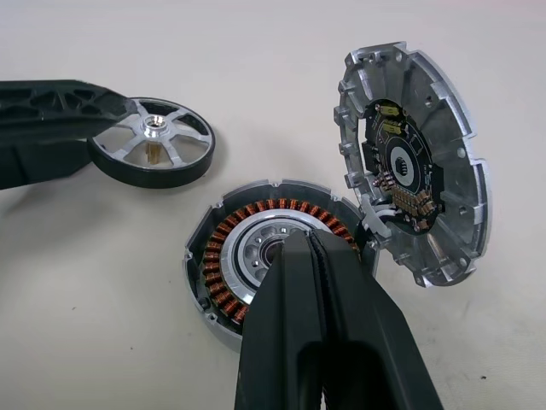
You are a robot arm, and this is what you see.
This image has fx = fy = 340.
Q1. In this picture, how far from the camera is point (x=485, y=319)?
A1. 16.8 centimeters

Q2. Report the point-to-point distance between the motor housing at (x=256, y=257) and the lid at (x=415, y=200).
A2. 7.8 centimeters

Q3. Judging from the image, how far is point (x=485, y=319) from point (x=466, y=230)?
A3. 10.1 centimeters

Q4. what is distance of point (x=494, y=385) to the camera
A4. 15.0 centimeters

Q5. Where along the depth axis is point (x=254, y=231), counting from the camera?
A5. 17.6 centimeters

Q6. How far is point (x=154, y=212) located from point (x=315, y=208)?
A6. 10.1 centimeters

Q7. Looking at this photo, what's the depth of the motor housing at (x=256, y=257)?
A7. 16.6 centimeters

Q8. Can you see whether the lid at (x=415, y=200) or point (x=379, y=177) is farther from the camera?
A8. point (x=379, y=177)

